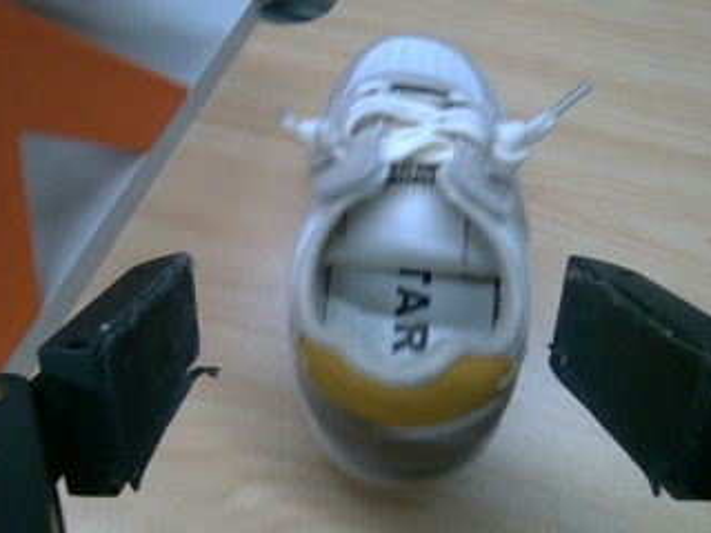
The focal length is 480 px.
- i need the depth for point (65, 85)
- It's roughly 140 mm from the lens.
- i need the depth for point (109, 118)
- It's roughly 163 mm from the lens.
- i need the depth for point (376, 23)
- It's roughly 240 mm from the lens.
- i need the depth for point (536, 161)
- It's roughly 202 mm from the lens.
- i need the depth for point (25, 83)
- It's roughly 126 mm from the lens.
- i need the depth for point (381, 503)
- It's roughly 144 mm from the lens.
